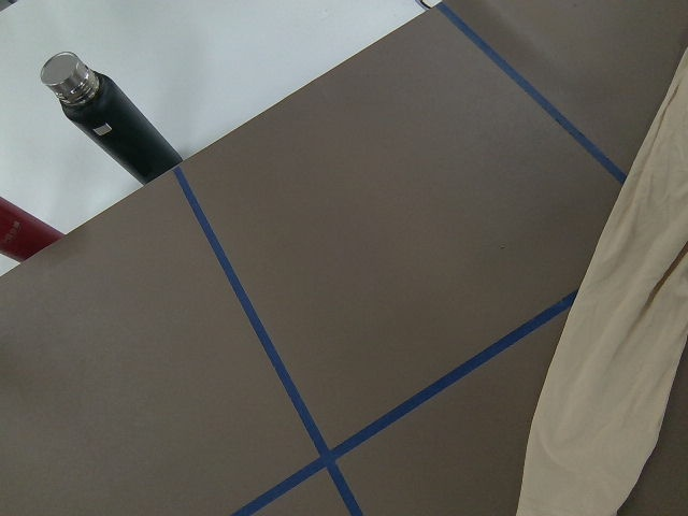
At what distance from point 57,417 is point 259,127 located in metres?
0.408

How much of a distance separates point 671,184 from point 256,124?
0.471 meters

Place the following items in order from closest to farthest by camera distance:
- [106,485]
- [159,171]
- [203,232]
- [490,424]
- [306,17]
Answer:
[490,424] < [106,485] < [203,232] < [159,171] < [306,17]

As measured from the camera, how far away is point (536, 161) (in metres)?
0.541

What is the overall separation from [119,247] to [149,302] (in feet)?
0.293

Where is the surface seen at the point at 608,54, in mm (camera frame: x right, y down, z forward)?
(303, -237, 572)

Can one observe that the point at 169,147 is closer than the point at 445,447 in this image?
No

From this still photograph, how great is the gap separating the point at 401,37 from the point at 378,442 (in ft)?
1.611

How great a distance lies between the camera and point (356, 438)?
0.475 meters

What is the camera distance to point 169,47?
0.877 meters

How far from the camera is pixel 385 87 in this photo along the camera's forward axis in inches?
24.32

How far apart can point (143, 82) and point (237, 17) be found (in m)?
0.197

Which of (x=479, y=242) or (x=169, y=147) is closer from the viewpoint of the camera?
(x=479, y=242)

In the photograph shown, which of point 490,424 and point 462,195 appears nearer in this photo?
point 490,424

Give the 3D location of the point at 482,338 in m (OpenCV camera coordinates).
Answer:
(0.133, 0.075, 0.485)

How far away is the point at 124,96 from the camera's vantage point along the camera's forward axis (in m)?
0.634

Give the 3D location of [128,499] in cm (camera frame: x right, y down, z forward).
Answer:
(-21.5, 23.7, 49.6)

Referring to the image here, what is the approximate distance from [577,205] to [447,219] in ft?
0.432

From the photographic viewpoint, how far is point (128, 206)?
63.0 cm

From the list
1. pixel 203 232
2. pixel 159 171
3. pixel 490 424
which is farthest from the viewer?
pixel 159 171

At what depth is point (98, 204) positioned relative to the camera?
30.25 inches

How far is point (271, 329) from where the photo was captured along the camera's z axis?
1.746 feet

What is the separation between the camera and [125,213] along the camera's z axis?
62.7cm
